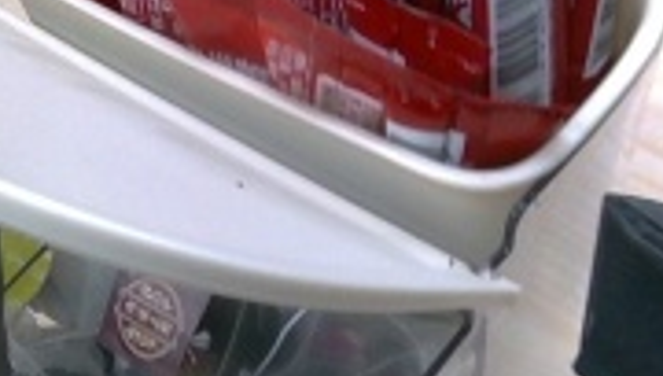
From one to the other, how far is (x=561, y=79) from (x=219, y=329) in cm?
7.7

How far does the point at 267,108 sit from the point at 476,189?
0.041 m

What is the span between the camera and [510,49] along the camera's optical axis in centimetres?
13.5

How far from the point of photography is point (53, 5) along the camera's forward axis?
177 millimetres

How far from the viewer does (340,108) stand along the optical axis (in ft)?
0.441

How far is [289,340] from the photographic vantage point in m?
0.146

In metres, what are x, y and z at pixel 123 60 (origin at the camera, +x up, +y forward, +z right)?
(0.027, 0.167, -0.045)

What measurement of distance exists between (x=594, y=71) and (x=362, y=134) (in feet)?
0.173

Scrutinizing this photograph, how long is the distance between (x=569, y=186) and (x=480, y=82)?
0.071ft

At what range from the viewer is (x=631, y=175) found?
29.4 cm

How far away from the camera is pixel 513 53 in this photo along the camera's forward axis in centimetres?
13.6

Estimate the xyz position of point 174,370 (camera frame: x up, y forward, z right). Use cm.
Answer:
(-3.4, 14.8, -3.0)

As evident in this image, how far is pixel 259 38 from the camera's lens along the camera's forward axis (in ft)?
0.450

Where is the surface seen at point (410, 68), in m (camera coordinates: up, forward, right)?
(0.019, 0.133, 0.012)

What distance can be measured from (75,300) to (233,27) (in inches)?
2.94

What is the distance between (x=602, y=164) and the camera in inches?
5.70

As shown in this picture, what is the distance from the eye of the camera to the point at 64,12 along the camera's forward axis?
175 millimetres
